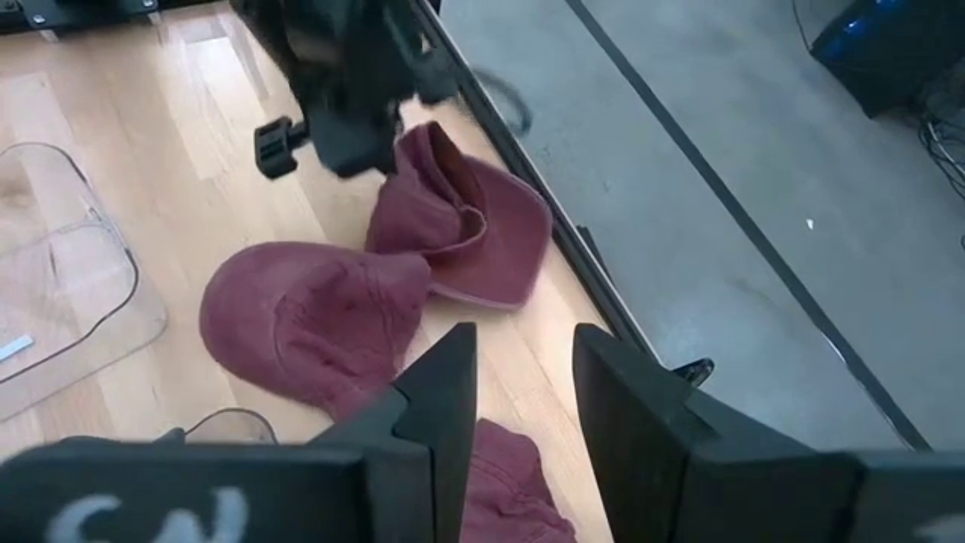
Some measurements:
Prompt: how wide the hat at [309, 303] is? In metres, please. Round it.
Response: It's about 0.20 m across.

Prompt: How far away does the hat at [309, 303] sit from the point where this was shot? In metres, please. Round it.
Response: Depth: 0.43 m.

